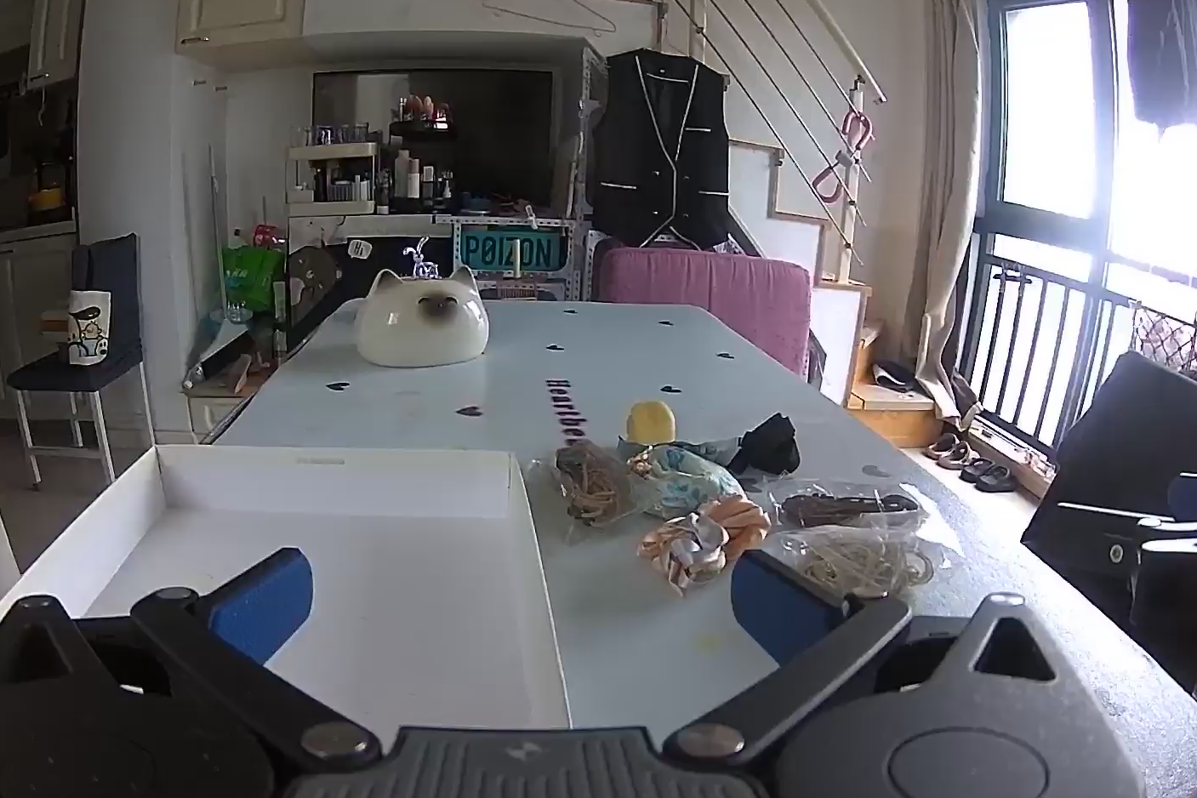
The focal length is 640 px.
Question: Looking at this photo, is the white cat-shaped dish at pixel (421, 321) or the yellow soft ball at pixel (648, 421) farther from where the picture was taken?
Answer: the white cat-shaped dish

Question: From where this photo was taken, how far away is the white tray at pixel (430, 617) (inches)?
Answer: approx. 13.4 in

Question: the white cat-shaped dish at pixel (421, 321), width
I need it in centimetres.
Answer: approx. 11.1 cm

